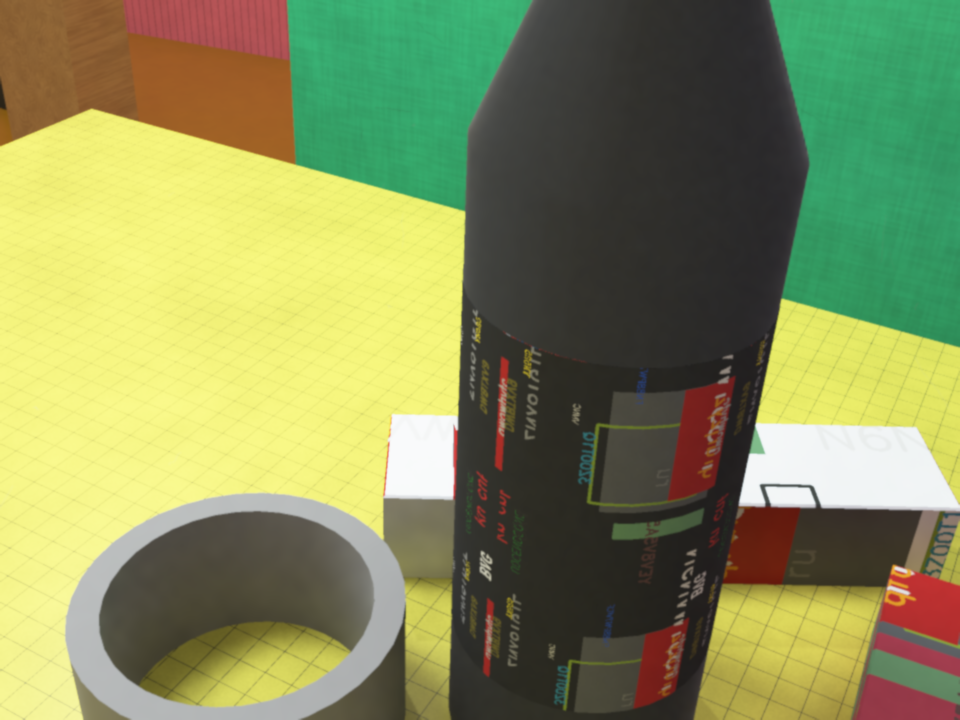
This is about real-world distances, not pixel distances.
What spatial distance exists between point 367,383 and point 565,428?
25.3 centimetres

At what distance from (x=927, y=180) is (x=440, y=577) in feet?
1.631

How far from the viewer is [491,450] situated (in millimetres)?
276

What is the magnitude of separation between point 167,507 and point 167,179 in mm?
296

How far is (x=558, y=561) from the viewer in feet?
0.915

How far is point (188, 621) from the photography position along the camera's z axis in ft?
1.214

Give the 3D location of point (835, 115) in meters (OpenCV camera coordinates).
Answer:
(0.233, -0.160, 0.754)

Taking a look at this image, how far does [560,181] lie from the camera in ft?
0.754

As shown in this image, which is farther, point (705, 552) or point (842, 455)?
point (842, 455)

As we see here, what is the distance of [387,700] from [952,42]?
0.569 metres

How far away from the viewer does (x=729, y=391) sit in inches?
10.16

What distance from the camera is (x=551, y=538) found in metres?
0.276

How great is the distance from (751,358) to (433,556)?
0.172 m

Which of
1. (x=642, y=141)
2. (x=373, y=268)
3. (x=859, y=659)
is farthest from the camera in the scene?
(x=373, y=268)

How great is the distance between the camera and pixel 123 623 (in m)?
0.341

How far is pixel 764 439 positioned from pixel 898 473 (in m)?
0.047

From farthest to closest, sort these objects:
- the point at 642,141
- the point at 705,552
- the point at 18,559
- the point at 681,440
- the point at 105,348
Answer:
the point at 105,348 → the point at 18,559 → the point at 705,552 → the point at 681,440 → the point at 642,141

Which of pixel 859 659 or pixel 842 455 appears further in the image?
pixel 842 455

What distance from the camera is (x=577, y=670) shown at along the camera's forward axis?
297mm

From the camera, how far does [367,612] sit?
0.349 meters

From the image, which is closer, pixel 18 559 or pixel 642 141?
pixel 642 141

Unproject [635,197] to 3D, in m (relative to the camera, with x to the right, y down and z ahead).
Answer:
(0.031, -0.032, 0.226)

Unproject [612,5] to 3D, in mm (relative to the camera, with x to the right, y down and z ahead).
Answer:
(26, -68, 222)
